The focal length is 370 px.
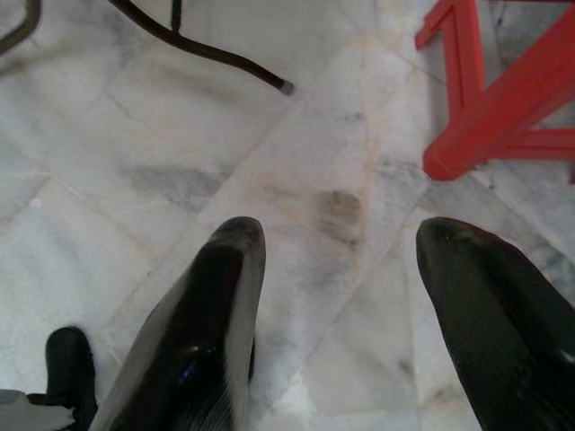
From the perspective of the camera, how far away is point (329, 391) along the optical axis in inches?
25.19

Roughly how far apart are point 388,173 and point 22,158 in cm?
72.0

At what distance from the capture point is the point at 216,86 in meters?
0.758

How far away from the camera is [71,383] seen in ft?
1.891

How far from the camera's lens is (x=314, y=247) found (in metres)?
0.689

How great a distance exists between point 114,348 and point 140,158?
352 mm

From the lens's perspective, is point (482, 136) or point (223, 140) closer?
point (482, 136)

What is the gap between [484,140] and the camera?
58.2cm

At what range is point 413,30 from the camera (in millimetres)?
812

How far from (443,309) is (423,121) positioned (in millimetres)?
741

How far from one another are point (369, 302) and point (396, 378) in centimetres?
13.9

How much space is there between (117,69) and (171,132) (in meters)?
0.194

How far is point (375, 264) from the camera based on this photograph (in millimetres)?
688

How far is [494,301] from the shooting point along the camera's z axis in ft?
0.214

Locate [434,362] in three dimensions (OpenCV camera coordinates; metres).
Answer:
(0.260, 0.268, 0.658)

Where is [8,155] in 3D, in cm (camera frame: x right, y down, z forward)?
(-55.1, -11.3, 71.1)

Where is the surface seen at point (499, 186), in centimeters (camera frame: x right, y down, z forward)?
(42.6, -5.5, 74.0)

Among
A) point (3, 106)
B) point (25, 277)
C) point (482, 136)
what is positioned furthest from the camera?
point (3, 106)

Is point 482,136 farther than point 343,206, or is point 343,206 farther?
point 343,206

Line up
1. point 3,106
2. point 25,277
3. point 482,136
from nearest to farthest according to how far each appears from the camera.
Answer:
point 482,136 → point 25,277 → point 3,106

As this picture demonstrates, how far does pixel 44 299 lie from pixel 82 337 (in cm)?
10.1

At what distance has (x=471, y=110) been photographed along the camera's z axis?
591mm
